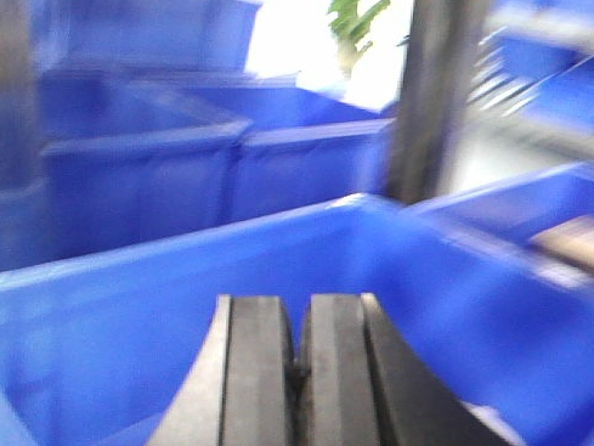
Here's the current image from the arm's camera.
Q1. What distance is there between the blue bin at [150, 270] and the point at [143, 44] (cm)? Round it.
A1. 75

Q2. depth of the blue bin at [150, 270]
Answer in cm. Round it.
A2. 44

Q3. If I drew a straight line from the point at [314, 159] to the point at [586, 408], how long would it be (cm)? Round it.
A3. 47

Q4. How far back from the lens is the point at [186, 79] (cm)? Round it.
A4. 103

Q5. Could you figure out which of the point at [559, 196] and the point at [97, 37] is farther away?
A5. point at [97, 37]

